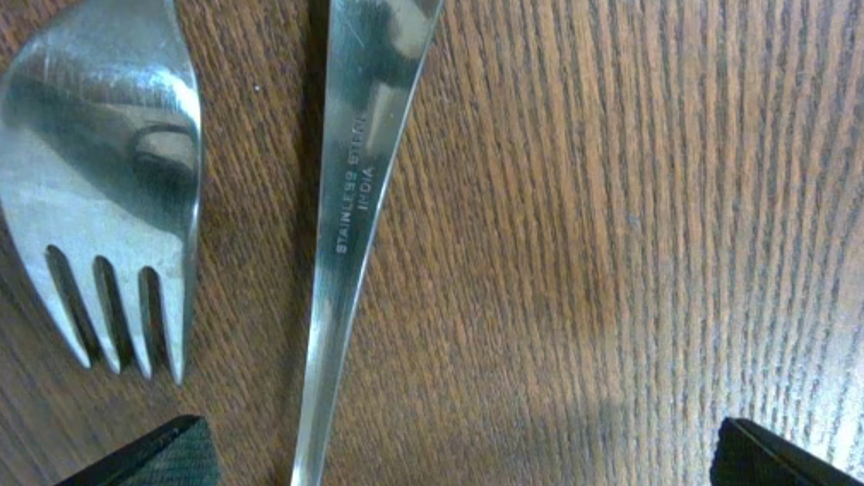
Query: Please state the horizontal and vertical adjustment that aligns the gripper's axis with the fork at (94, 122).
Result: The sideways and vertical offset from the gripper's axis to the fork at (94, 122) is 4.7 centimetres left and 5.5 centimetres up.
